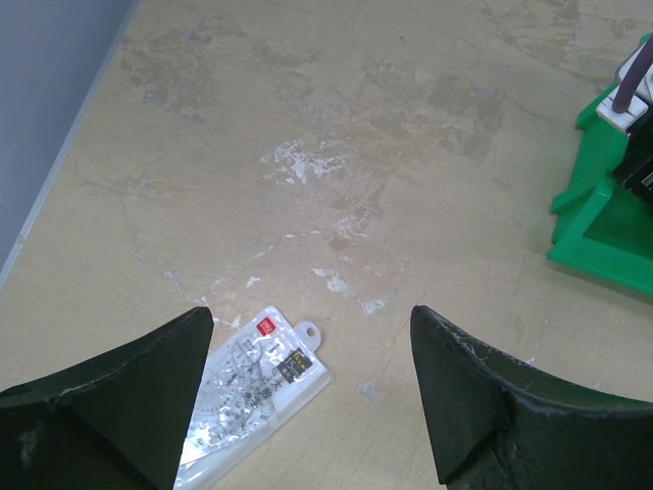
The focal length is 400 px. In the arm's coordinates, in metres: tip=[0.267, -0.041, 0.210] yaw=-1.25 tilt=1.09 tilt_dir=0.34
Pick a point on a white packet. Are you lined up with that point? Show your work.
White packet: pixel (266, 372)
Going straight down, the gripper lands at: (328, 336)
Gap right in the image ≈ -0.051 m
Gap up in the image ≈ -0.029 m
Image right, in the arm's axes = (cos(yaw), sin(yaw)) = (cos(-1.25), sin(-1.25)) = (0.315, -0.949)
Image up, in the arm's axes = (-sin(yaw), cos(yaw)) = (0.949, 0.315)
Move = gap right * image right + gap up * image up = -0.051 * (0.315, -0.949) + (-0.029) * (0.949, 0.315) = (-0.044, 0.039) m
Target = tip + move = (0.267, -0.041) + (-0.044, 0.039) = (0.223, -0.002) m
Length of the move = sqrt((-0.044)^2 + 0.039^2) = 0.059 m
Lined up (within 0.02 m)? 0.059 >= 0.02, so no
